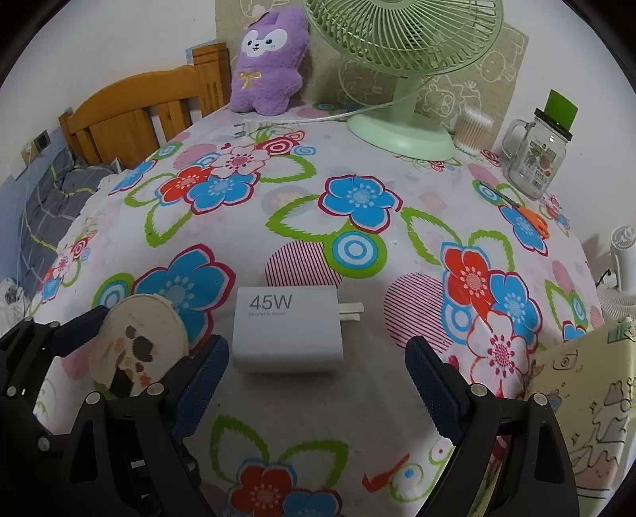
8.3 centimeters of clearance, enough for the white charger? yes
